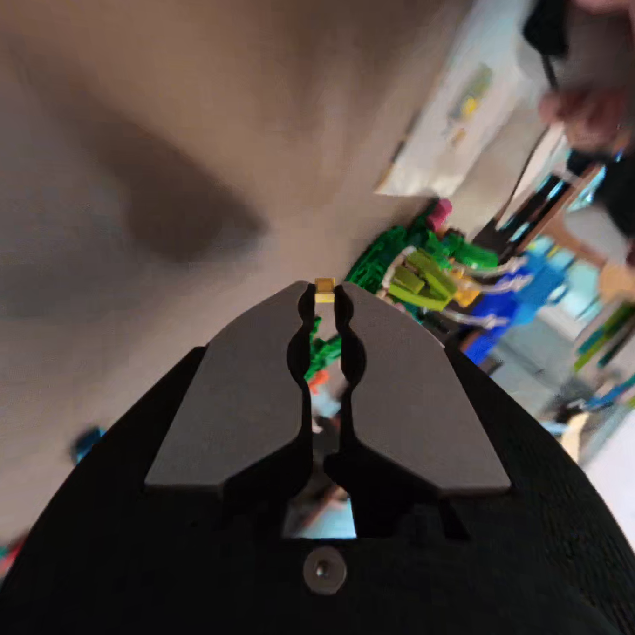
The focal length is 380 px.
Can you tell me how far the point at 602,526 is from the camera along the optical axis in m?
0.058

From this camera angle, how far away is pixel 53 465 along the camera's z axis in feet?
0.422

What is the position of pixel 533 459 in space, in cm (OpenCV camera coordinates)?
(3.9, 2.6, 6.8)

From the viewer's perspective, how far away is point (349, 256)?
204 millimetres

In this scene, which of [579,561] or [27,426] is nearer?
[579,561]

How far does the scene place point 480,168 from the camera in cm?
29.0

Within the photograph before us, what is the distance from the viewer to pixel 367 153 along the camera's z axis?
14.4 centimetres

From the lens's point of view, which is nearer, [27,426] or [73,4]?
[73,4]

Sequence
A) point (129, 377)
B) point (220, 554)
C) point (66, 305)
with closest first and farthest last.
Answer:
point (220, 554) < point (66, 305) < point (129, 377)

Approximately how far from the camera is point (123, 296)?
0.099 metres

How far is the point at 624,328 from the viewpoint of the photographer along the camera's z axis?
158 mm

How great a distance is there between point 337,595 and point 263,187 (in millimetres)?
99

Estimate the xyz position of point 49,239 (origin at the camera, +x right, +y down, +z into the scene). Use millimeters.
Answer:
(-52, -15, 74)

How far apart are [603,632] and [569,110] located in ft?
0.543

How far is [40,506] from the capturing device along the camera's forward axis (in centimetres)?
14.1

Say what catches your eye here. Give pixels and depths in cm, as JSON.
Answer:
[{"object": "green leafy lego build", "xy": [413, 264], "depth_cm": 20.9}, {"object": "instruction sheet", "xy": [456, 114], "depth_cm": 18.3}]

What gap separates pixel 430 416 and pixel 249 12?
89 millimetres

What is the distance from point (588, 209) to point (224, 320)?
150mm
